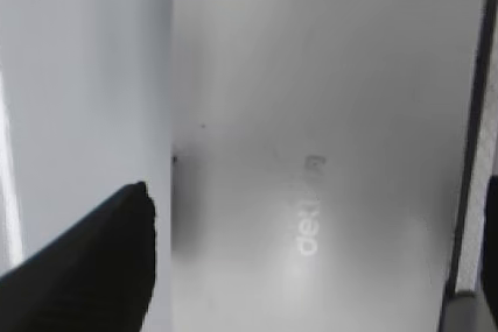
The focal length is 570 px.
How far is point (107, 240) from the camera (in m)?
0.096
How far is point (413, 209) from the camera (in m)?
0.127
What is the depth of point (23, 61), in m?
0.157
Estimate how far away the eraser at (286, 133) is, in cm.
12.3
